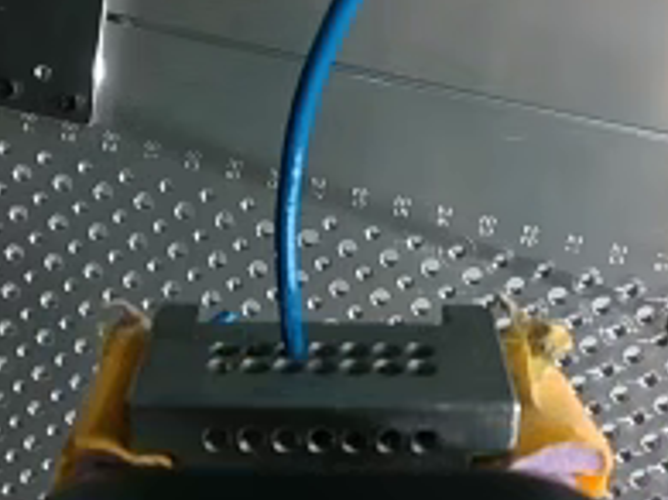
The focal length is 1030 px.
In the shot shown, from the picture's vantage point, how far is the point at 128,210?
0.51 metres

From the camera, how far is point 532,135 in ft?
1.57

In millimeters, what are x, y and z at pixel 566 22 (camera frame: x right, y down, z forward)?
(103, -100, 463)

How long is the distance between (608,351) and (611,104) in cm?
12.1

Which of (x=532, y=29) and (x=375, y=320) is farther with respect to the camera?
(x=375, y=320)

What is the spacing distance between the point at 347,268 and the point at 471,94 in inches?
4.02

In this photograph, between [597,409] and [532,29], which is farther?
[597,409]

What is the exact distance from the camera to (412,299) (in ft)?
1.68

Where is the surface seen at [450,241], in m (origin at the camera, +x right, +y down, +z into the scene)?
(0.056, -0.004, 0.499)

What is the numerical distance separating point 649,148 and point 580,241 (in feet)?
0.17

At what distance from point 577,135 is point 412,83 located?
0.08 meters

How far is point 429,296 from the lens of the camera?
51.0cm

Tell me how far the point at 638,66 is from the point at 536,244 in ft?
0.30

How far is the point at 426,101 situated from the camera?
48.0 centimetres

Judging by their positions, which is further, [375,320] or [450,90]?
[375,320]

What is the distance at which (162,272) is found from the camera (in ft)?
1.70

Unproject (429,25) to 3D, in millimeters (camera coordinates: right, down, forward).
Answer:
(43, -100, 471)

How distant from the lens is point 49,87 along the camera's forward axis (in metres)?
0.51

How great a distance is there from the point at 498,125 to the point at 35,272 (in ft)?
0.80

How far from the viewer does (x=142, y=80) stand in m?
0.50

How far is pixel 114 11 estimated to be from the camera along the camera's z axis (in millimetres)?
492
